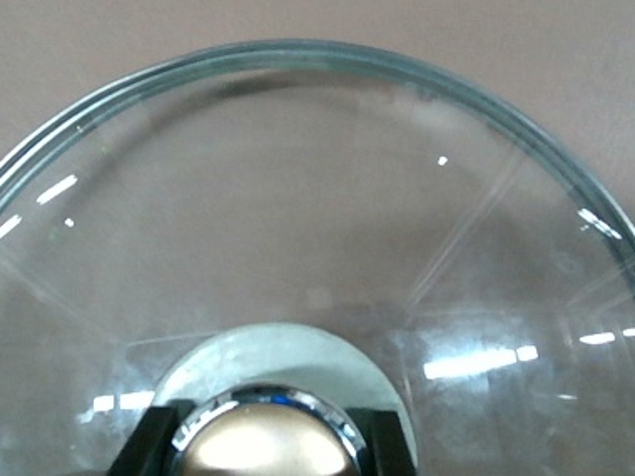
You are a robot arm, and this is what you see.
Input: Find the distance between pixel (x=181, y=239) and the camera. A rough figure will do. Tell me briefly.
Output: Approximately 22 cm.
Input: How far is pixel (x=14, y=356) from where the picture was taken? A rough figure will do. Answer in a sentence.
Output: Pixel (x=14, y=356) sits about 22 cm away.
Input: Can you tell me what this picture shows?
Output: A round, clear glass lid lies on a plain brownish surface, with bright light reflections on it and a shiny rounded metallic piece flanked by black parts at the bottom edge.
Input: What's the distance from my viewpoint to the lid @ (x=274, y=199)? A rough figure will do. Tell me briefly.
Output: 22 cm, roughly.
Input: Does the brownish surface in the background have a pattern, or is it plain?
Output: It looks plain, with no obvious pattern.
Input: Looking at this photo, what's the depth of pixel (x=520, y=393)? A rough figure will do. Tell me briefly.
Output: Roughly 22 cm from the viewpoint.
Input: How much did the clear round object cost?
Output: Can't tell from the photo.
